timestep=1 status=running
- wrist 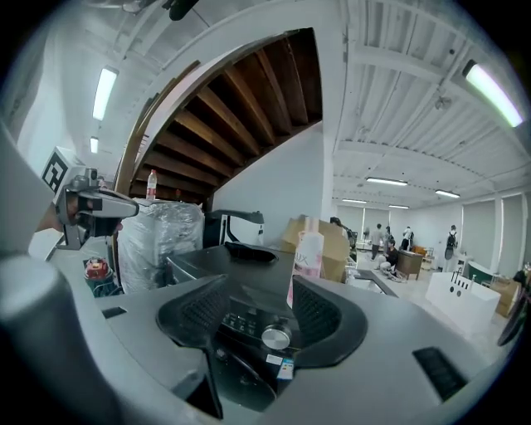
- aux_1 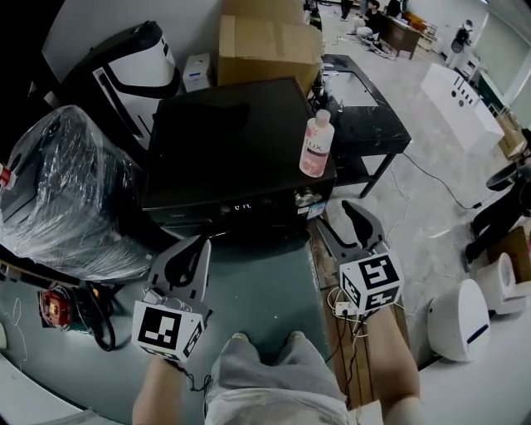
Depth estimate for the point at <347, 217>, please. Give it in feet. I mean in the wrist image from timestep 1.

16.1 feet

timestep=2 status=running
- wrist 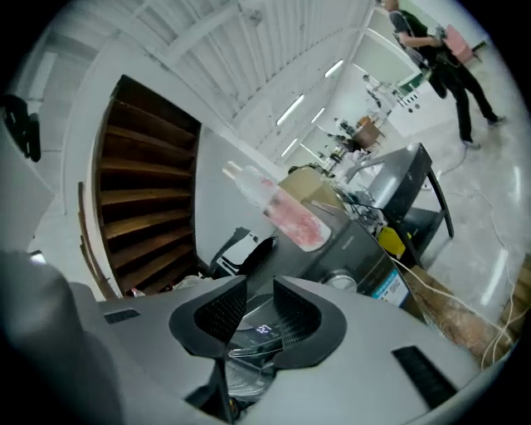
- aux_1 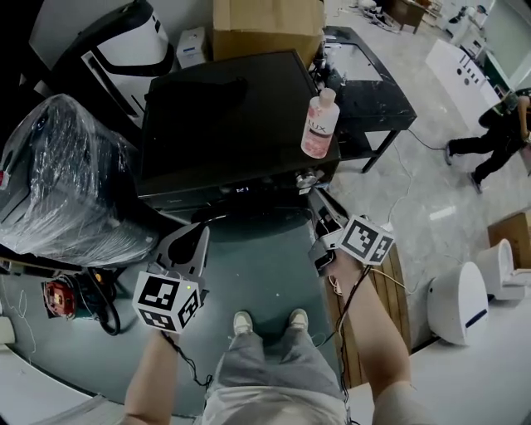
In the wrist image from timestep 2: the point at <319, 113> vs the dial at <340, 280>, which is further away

the point at <319, 113>

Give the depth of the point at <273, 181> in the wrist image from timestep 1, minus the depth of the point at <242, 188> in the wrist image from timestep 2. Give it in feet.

5.0 feet

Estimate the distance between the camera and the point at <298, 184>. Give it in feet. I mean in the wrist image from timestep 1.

5.4 feet

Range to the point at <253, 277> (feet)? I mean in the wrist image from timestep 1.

1.3 feet

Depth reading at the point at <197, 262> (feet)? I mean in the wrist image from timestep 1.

1.5 feet

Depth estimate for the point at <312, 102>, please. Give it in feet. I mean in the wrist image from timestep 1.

4.0 feet

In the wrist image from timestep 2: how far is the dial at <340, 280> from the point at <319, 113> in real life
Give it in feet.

20.9 feet

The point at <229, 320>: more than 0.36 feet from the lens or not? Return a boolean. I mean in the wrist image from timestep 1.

true

